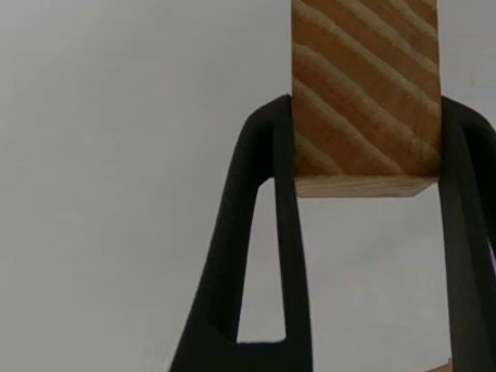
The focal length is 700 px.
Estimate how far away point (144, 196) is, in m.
0.340
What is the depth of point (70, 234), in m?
0.362
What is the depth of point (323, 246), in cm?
34.6
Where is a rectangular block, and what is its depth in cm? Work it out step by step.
Location: (365, 19)
Edge pixels: (292, 85), (440, 85)
Apparent size = 440 - 292 = 148 px
True size ≈ 2.5 cm
Distance = focal length * true size / apparent size = 700 * 2.5 / 148 = 11.8 cm
